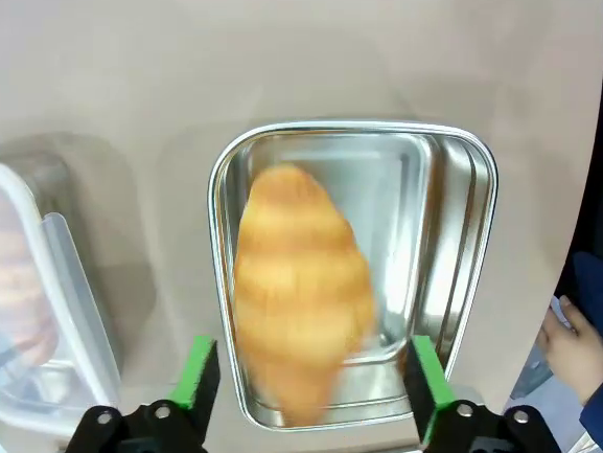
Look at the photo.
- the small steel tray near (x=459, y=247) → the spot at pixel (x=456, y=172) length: 40 mm
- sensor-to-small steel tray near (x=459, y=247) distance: 190 mm
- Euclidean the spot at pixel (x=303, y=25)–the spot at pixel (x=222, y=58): 44 mm
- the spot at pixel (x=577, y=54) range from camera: 182 mm
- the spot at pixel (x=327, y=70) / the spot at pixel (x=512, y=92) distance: 113 mm
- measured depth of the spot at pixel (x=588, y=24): 173 mm
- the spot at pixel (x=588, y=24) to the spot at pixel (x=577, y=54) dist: 27 mm
